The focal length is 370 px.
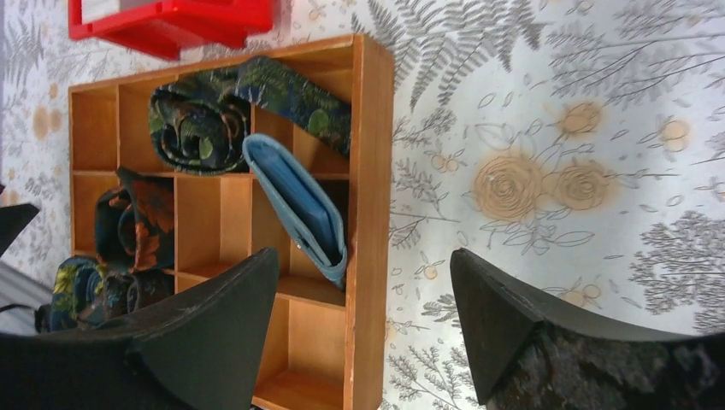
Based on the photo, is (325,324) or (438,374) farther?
(325,324)

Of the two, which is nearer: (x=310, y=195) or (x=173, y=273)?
(x=310, y=195)

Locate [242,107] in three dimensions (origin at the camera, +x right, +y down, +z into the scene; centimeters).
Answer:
(-8.9, -7.4, 26.6)

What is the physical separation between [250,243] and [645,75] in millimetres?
269

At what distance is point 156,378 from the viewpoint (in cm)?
6.4

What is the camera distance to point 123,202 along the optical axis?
33.0 cm

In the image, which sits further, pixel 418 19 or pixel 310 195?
pixel 418 19

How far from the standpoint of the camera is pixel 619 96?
0.673ft

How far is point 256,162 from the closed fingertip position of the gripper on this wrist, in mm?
99

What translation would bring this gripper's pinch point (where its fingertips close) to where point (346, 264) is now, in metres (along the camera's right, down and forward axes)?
(-0.011, 0.016, 0.083)

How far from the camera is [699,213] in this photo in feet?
0.629

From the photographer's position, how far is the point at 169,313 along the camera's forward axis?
3.14 inches

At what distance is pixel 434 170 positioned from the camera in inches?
10.07

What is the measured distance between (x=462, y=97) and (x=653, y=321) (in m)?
0.172

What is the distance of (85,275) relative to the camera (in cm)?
38.3

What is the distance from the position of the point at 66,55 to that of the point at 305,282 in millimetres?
454

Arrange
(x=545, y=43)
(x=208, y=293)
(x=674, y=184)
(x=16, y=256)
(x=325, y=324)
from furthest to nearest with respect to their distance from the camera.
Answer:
(x=16, y=256)
(x=325, y=324)
(x=545, y=43)
(x=674, y=184)
(x=208, y=293)

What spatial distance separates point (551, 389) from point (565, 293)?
0.579ft

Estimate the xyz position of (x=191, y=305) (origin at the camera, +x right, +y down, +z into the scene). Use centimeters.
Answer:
(-4.0, 2.2, 8.5)

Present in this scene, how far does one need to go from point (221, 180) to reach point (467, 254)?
27.9 centimetres

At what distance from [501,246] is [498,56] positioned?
121 millimetres

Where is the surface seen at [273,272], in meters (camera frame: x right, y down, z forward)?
(-0.035, 0.024, 0.140)

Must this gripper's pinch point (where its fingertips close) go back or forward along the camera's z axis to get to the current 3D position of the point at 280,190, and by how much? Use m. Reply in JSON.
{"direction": "forward", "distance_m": 0.059}

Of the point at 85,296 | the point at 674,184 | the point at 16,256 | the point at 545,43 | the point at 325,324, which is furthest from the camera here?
the point at 16,256

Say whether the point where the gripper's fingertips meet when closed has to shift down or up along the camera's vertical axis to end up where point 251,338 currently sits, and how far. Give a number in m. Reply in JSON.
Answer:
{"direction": "down", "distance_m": 0.022}

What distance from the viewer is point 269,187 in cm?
20.4

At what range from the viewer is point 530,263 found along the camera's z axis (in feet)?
0.756
